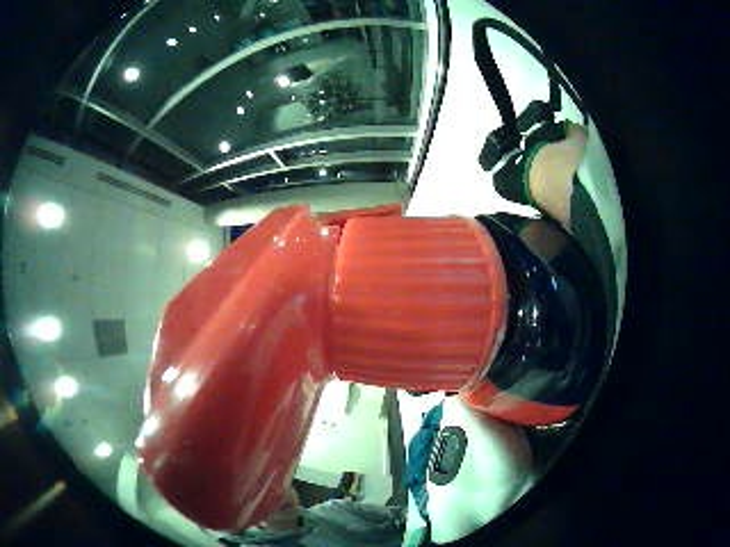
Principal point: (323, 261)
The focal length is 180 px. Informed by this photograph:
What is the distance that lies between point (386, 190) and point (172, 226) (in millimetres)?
3691

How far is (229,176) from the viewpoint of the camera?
8.509 feet

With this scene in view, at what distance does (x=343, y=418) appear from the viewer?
9.348 feet

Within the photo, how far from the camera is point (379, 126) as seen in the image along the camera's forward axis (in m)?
1.645

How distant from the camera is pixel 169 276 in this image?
2.538 metres

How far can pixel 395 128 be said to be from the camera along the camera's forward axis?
5.290ft

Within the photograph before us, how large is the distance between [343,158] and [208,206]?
9.119ft

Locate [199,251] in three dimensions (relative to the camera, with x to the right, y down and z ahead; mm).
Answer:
(-2592, -205, 3209)

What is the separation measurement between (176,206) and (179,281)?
142.0 cm

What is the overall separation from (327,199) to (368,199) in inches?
24.45

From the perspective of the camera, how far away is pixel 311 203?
8.788 feet

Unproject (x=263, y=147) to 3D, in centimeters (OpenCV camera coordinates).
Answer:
(-75.7, -145.3, 190.8)

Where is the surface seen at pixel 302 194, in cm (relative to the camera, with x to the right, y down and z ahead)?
(-33.7, -106.6, 269.4)

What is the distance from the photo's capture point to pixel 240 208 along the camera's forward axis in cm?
294.2

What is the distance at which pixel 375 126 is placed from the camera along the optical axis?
1.654 metres

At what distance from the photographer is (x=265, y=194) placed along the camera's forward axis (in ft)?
9.251

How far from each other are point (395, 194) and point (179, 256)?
3903 mm
